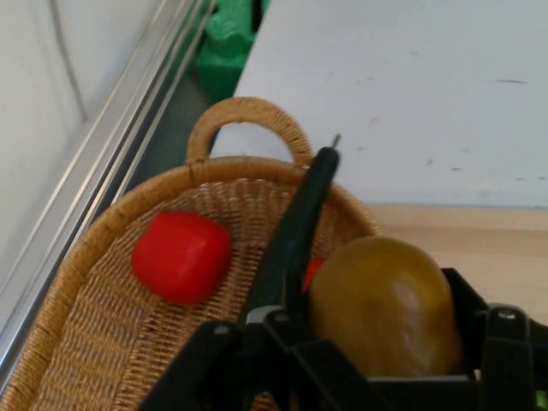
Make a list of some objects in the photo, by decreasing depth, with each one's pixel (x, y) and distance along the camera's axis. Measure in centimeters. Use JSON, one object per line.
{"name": "green plastic object", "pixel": [230, 34], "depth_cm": 76.2}
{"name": "wicker basket", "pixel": [97, 340], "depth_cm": 41.8}
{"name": "red tomato", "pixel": [181, 258], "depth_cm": 38.9}
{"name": "dark green cucumber", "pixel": [284, 261], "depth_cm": 36.0}

